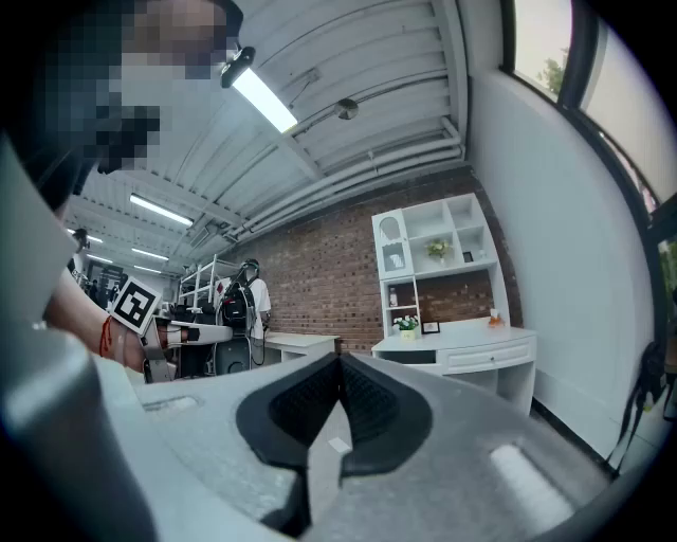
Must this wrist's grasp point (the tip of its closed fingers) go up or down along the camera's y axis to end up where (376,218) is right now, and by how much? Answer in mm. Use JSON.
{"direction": "up", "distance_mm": 577}

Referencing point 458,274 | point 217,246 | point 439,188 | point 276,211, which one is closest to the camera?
point 458,274

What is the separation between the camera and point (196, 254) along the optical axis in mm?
3556

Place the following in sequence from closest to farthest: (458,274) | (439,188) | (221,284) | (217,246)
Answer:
(458,274)
(439,188)
(221,284)
(217,246)

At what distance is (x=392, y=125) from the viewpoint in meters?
1.429

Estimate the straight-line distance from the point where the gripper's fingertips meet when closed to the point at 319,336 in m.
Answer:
1.894

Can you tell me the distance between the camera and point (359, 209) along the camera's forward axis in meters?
2.038

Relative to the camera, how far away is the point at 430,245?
4.392 ft

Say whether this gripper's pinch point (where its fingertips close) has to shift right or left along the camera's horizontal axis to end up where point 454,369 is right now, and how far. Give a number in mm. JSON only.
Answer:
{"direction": "right", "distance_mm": 646}

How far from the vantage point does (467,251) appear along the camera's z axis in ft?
4.181

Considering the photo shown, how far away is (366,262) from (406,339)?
98.8 centimetres

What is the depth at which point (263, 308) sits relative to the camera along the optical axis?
144.9 centimetres

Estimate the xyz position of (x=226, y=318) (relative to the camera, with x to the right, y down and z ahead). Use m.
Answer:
(-1.016, 0.422, 1.233)

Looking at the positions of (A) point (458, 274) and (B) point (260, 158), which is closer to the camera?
(A) point (458, 274)

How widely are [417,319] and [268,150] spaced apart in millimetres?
2466

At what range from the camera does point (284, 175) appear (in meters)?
2.067

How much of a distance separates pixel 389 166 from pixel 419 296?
148.4 cm

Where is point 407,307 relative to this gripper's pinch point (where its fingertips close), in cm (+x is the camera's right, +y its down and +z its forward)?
(55.8, 24.2, 111.7)

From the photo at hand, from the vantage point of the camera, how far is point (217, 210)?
2403mm

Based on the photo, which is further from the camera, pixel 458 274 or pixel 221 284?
pixel 221 284

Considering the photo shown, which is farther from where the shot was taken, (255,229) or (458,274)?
(255,229)

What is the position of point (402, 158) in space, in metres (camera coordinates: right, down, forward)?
(0.737, -1.332, 1.584)

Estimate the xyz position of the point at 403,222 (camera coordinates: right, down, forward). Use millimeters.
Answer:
(588, -447, 1385)

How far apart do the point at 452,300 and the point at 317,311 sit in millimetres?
1514

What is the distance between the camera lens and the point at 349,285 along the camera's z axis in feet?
6.104

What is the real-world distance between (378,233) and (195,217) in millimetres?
3617

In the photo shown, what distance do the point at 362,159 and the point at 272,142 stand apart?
1.184m
